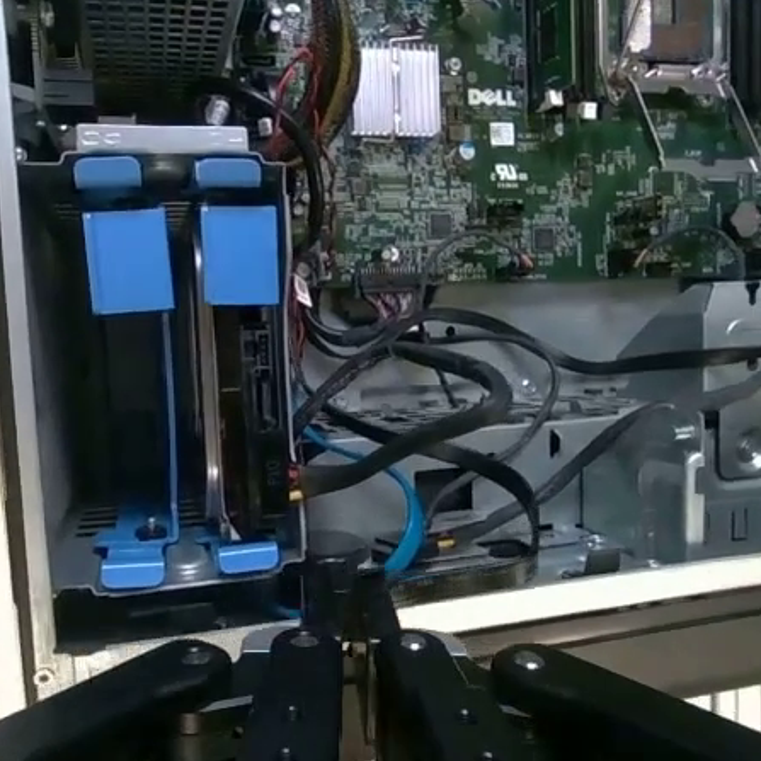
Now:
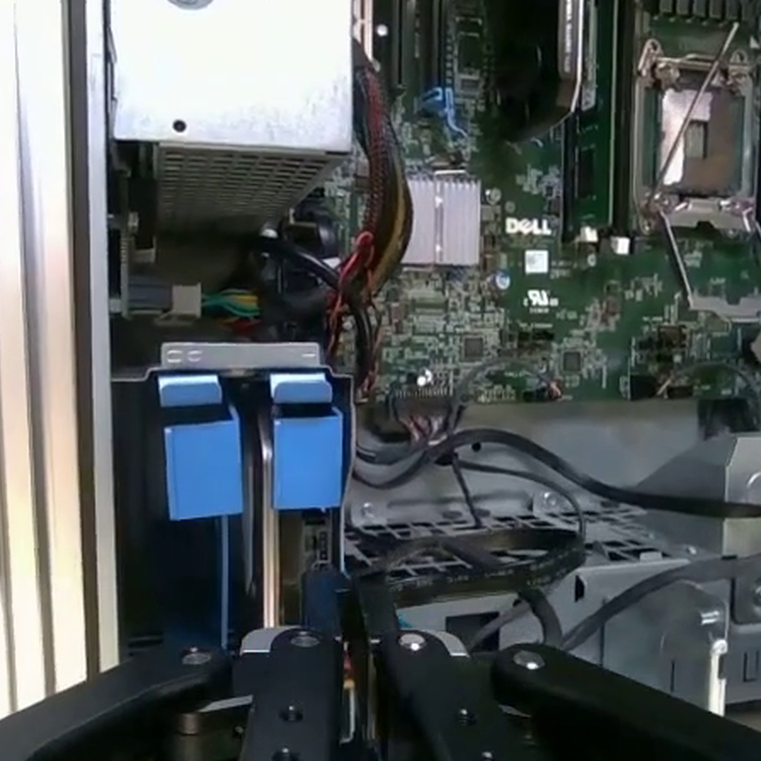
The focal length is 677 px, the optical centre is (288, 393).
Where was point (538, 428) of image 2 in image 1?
[513, 311]
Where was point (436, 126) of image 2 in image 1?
out of view
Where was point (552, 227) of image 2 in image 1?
[516, 98]
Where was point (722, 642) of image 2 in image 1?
[698, 459]
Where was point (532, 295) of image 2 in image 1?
[499, 169]
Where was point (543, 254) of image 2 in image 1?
[509, 126]
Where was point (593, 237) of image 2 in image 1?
[558, 101]
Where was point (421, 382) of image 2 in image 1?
[387, 259]
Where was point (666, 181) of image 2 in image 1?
[633, 48]
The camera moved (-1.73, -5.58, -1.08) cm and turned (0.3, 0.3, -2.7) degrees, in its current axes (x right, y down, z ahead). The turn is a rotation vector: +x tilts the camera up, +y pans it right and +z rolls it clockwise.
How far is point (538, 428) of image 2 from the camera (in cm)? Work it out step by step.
Match in image 1: (513, 311)
Lens distortion: small
Corrected for the turn = (513, 311) rotated by (-0.3, -0.3, 2.7) degrees = (512, 325)
Disparity in y = 325 − 428 = -103 px
Pixels from centre = 325 − 393 = -68 px
Depth = (focal length × move down − pixels from centre × move ahead) ÷ disparity = (677 × (-5.58) − (-68) × (-1.08)) ÷ (-103) = (-3777.66 − 73.44) ÷ (-103) = -3851.1 ÷ (-103) = 37.4 cm
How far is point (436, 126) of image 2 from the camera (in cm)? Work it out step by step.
Match in image 1: out of view, so can't triangulate
Depth by eye ≈ 33.4 cm
